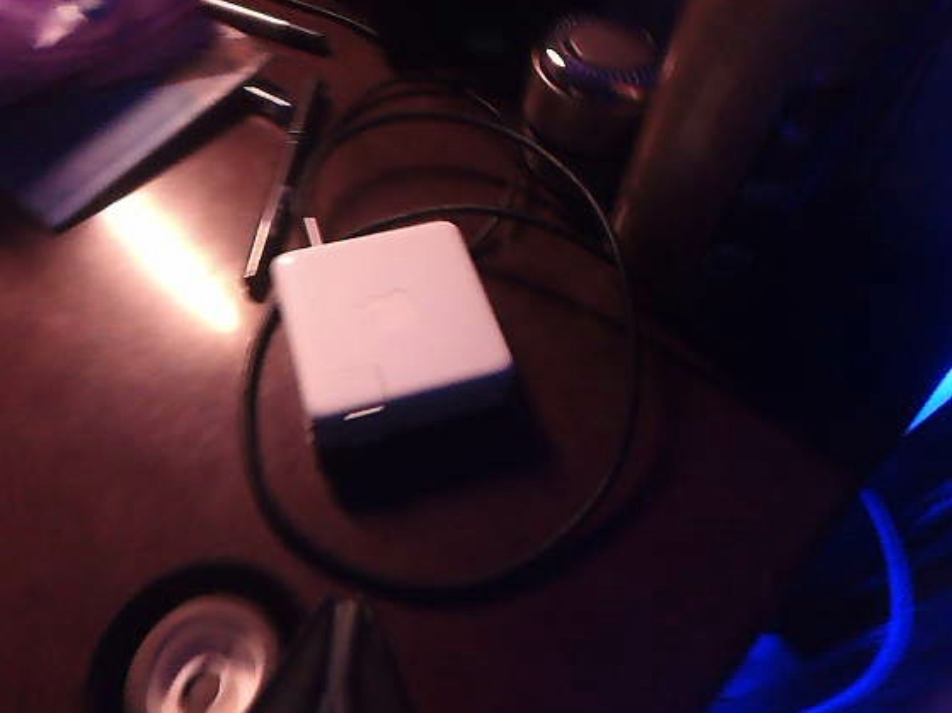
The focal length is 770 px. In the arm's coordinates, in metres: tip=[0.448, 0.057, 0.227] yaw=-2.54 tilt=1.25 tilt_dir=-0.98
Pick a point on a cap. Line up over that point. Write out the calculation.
Cap: at (193, 671)
Spot straight below the gripper: below the image
Gap right in the image ≈ -0.048 m
Gap up in the image ≈ 0.026 m
Image right, in the arm's axes = (cos(yaw), sin(yaw)) = (cos(-2.54), sin(-2.54)) = (-0.824, -0.566)
Image up, in the arm's axes = (-sin(yaw), cos(yaw)) = (0.566, -0.824)
Move = gap right × image right + gap up × image up = -0.048 × (-0.824, -0.566) + 0.026 × (0.566, -0.824) = (0.054, 0.006) m
Goal = tip + move = (0.448, 0.057) + (0.054, 0.006) = (0.502, 0.063) m
Length of the move = √(0.054² + 0.006²) = 0.054 m
Lined up before moving (within 0.02 m)? 0.054 ≥ 0.02, so no
